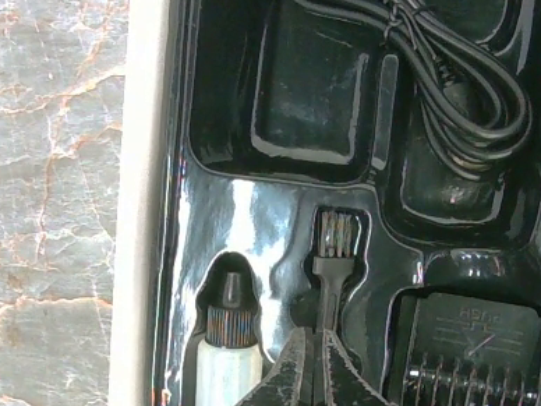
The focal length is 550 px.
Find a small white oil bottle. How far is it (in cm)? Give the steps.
Position in the image: (229, 349)
Opposite edges: (197, 351), (261, 353)
Size in pixels = sqrt((261 - 197)^2 + (353 - 351)^2) = 64 px
True size: about 2.0 cm
Depth = focal length * true size / size in pixels = 550 * 2.0 / 64 = 17.2 cm
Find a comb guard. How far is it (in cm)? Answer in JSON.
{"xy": [474, 370], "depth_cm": 16.2}
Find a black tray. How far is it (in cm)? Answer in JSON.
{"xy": [297, 85], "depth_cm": 19.2}
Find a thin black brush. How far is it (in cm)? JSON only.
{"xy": [331, 260], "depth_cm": 15.6}
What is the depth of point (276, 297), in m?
0.16
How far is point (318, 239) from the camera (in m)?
0.16
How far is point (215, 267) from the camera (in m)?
0.16
